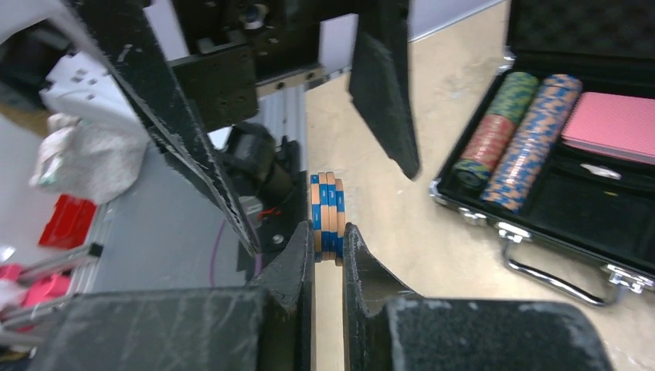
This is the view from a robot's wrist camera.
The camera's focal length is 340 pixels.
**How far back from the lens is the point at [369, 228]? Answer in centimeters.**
46 centimeters

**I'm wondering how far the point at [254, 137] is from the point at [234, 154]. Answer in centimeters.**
4 centimeters

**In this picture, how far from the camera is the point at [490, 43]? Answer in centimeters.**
51 centimeters

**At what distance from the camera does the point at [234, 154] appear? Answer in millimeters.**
427 millimeters

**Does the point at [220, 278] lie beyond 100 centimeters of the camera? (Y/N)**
N

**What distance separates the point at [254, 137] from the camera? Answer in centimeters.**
45 centimeters

